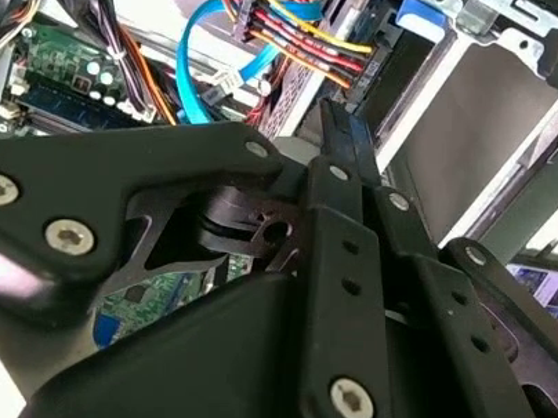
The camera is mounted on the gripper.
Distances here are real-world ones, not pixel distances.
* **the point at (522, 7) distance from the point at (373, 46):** 4.9 centimetres.
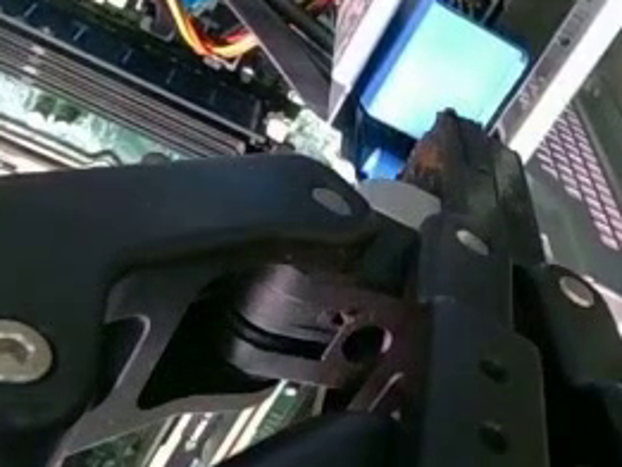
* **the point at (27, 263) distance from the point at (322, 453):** 3.0 centimetres.
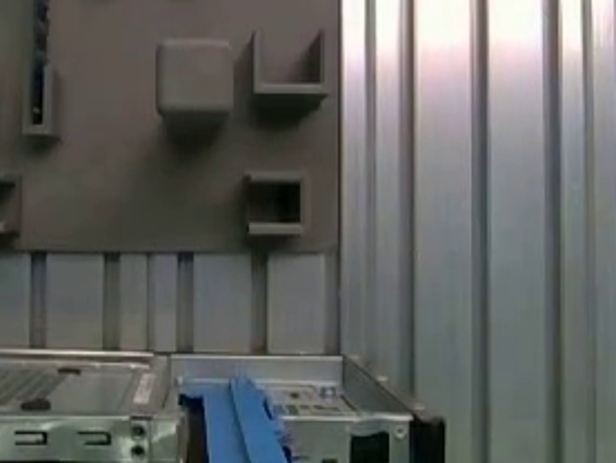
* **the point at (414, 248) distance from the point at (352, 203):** 4.1 centimetres.
